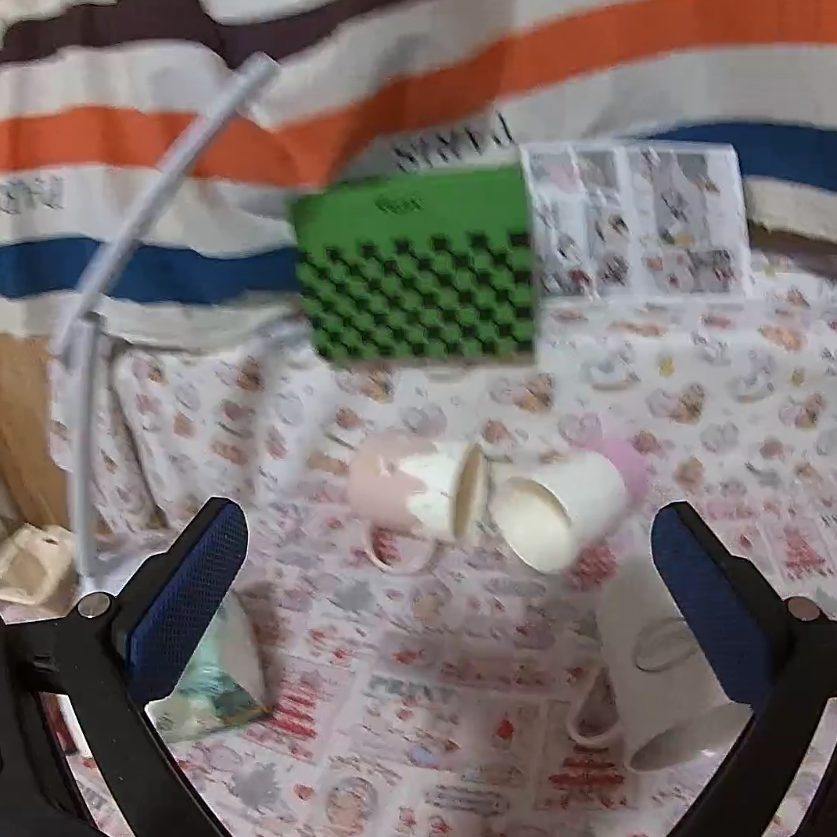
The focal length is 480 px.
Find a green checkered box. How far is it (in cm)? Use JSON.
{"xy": [411, 263], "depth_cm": 33.4}
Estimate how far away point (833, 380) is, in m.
0.33
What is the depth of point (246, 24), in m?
0.34
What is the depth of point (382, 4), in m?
0.30
